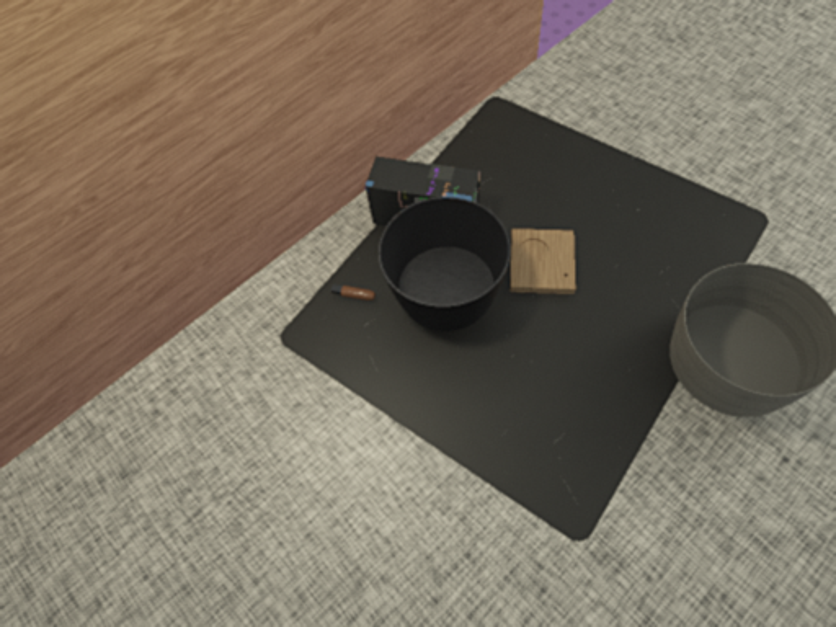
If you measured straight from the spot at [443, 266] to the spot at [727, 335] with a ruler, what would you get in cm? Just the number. 30.1
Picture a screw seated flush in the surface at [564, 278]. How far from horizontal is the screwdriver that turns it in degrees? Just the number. 90
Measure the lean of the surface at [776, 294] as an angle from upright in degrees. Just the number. 5
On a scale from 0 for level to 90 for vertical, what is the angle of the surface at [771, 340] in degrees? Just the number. 0
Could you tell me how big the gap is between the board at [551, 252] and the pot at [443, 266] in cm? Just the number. 1.5
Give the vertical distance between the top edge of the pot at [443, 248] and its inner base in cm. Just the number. 7.2
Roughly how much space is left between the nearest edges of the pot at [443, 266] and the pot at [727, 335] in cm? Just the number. 16.7
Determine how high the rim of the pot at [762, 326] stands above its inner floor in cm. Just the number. 6.9
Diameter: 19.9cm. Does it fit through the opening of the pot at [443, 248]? Nope.
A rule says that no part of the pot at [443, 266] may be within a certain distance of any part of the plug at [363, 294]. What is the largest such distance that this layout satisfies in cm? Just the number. 2.4
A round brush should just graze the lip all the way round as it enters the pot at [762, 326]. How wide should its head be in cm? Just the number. 13.3
